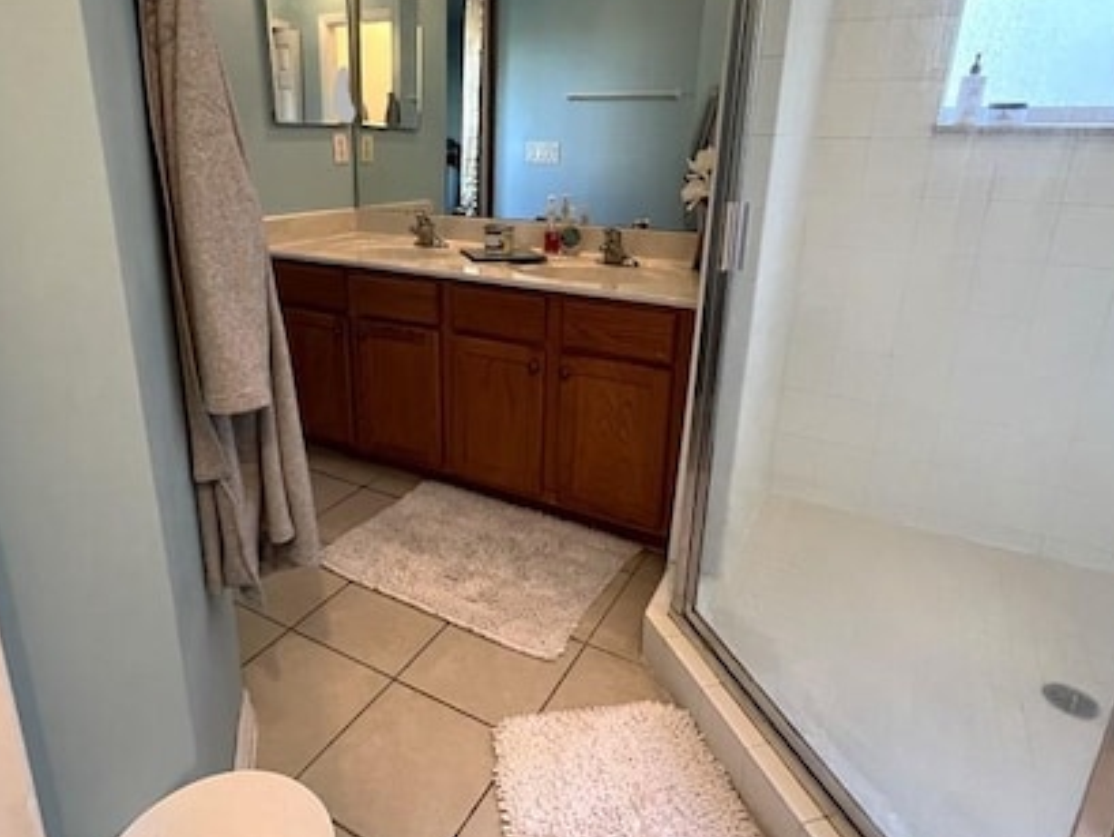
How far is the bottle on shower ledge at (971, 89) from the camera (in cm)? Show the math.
Opposite edges: (976, 54), (967, 125)
True span: about 19.1 cm
Span in the image = sqrt((976 - 967)^2 + (125 - 54)^2) = 72 px
Focal length: about 660 px
Distance from the camera = focal length * true span / span in the image = 660 * 19.1 / 72 = 175.1 cm
